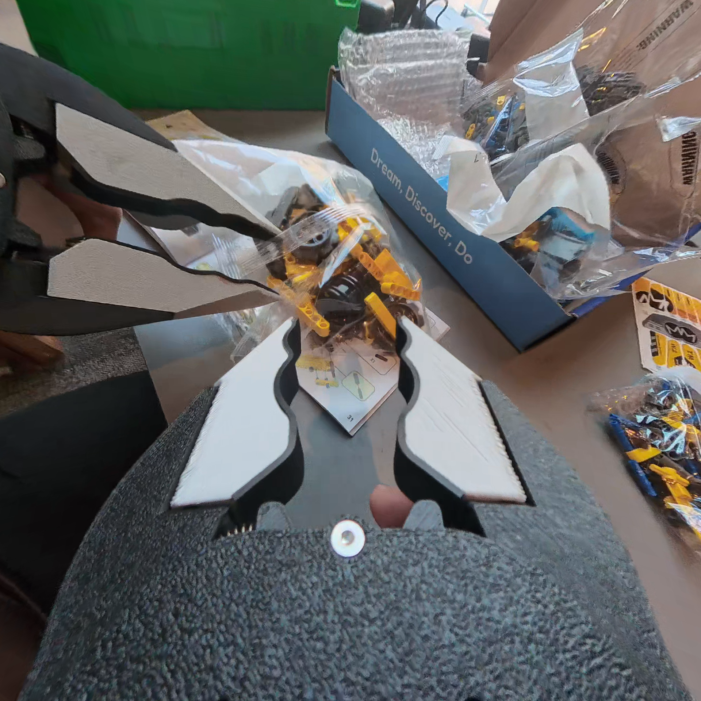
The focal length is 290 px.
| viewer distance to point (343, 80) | 0.287 m |
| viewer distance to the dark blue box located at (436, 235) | 0.266 m |
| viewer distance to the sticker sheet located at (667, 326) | 0.293 m |
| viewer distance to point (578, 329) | 0.272 m |
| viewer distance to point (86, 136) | 0.112 m |
